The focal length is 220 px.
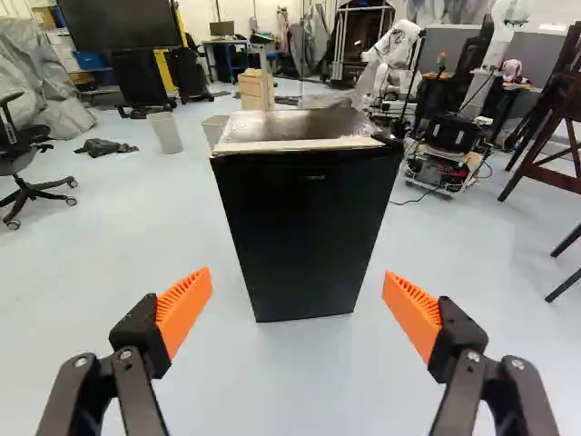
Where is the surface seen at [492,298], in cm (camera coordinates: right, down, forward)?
(101.3, 37.3, 112.5)

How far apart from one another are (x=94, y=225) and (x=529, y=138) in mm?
3764

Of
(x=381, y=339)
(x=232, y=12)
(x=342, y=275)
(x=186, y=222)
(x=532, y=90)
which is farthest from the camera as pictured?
(x=232, y=12)

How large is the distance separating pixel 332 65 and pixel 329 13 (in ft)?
11.279

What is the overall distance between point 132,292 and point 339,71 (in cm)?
623.4

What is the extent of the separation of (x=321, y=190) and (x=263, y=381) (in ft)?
2.563

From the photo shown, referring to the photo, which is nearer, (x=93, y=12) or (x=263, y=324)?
(x=263, y=324)

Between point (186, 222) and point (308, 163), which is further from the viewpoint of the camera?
point (186, 222)

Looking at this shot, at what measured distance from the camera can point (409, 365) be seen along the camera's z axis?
891mm

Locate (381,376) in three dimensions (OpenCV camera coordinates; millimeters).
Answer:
(327, 596, 861)

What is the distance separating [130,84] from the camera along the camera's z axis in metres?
3.656

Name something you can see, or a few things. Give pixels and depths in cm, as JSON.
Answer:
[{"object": "door", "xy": [300, 236], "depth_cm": 68.2}]

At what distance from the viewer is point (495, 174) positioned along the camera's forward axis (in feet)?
7.115

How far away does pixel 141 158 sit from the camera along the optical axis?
2500mm

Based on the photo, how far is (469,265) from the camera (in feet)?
4.231

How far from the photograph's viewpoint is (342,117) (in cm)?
73.4

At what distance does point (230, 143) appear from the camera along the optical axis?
1.821 feet

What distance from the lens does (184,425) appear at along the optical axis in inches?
29.15
